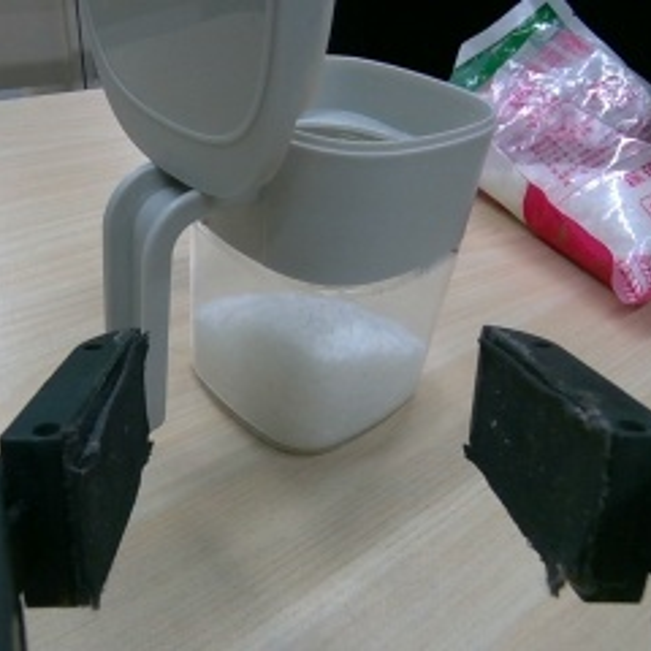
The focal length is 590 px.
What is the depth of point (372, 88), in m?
0.188
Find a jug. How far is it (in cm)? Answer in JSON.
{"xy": [316, 150], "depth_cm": 13.0}
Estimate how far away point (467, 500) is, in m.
0.178
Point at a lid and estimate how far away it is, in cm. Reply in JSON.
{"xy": [207, 63], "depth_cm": 11.0}
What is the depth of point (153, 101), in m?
0.128
